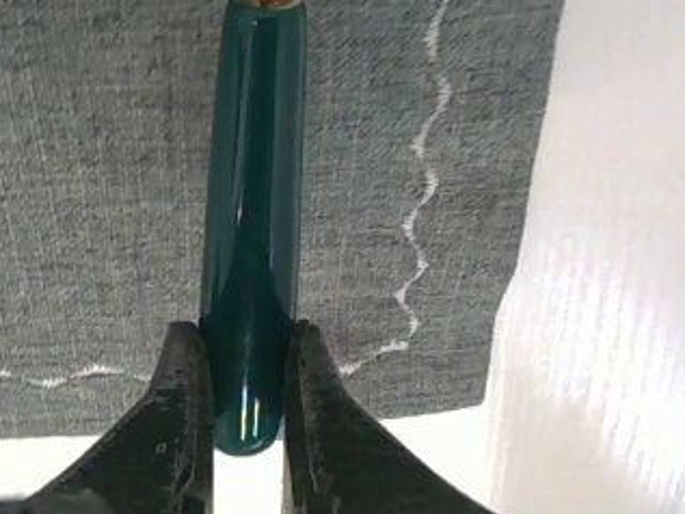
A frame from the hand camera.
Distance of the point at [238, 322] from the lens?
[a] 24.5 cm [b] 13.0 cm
b
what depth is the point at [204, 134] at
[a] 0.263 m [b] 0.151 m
b
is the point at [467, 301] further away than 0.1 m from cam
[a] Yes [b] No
a
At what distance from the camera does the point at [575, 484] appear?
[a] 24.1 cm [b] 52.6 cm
a
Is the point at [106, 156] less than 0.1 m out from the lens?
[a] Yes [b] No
b
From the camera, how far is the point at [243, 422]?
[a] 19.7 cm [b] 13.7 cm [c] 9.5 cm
b
